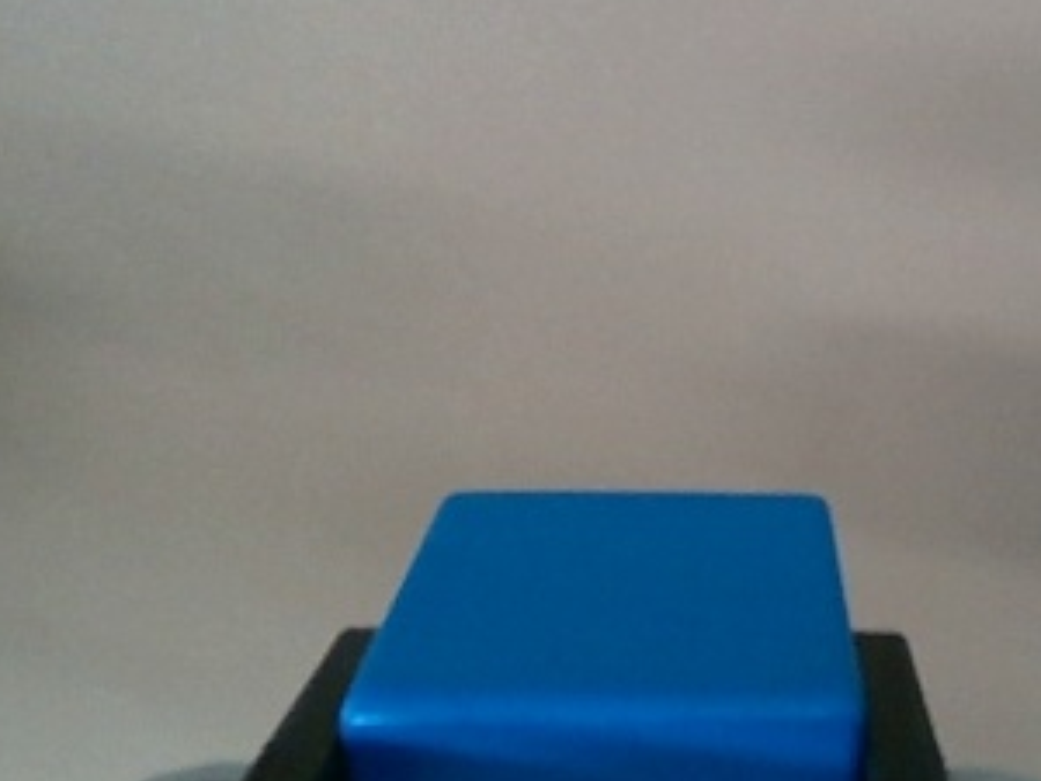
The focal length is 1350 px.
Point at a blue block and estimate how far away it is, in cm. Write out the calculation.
Position in the image: (602, 751)
Edge pixels: (348, 768), (862, 768)
Apparent span = 862 - 348 = 514 px
True span ~ 4.9 cm
Distance = focal length * true span / apparent span = 1350 * 4.9 / 514 = 12.9 cm
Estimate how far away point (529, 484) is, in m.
0.379
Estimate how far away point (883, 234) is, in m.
0.348
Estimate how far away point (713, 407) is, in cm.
36.6
